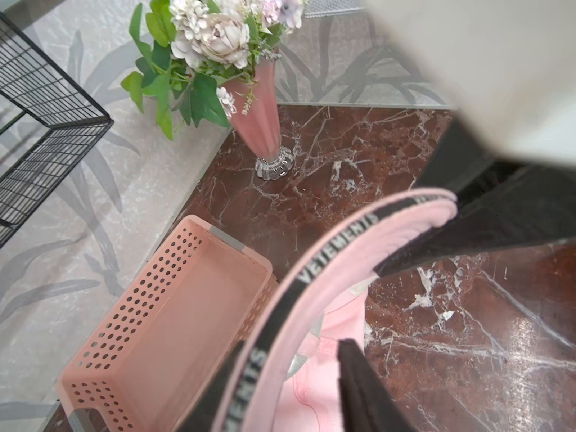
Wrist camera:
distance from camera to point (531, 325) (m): 0.298
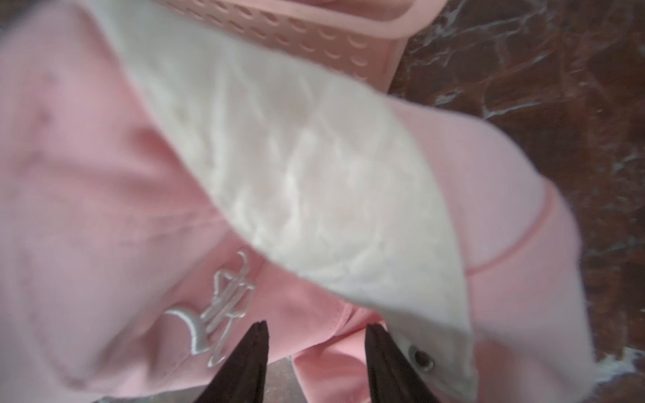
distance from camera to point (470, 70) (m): 0.155
